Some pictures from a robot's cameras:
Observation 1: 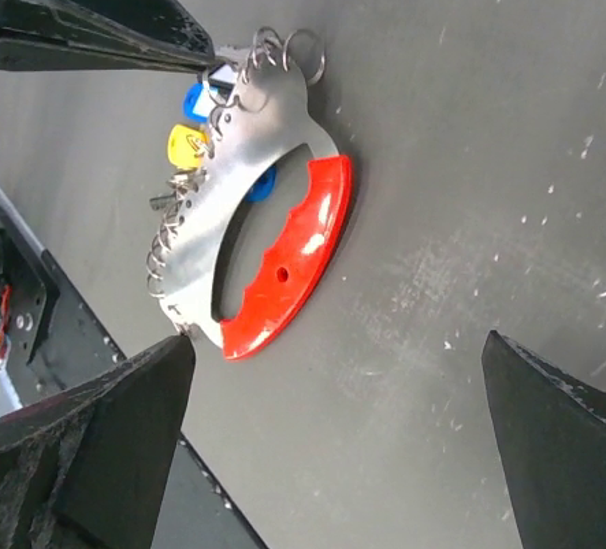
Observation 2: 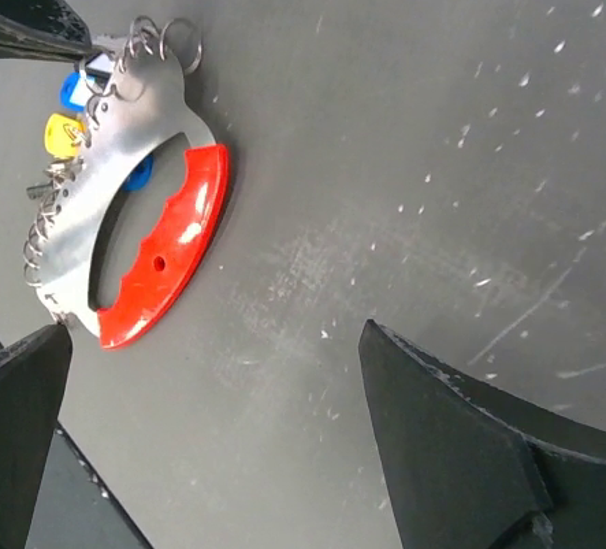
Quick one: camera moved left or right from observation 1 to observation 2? right
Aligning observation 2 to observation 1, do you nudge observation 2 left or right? right
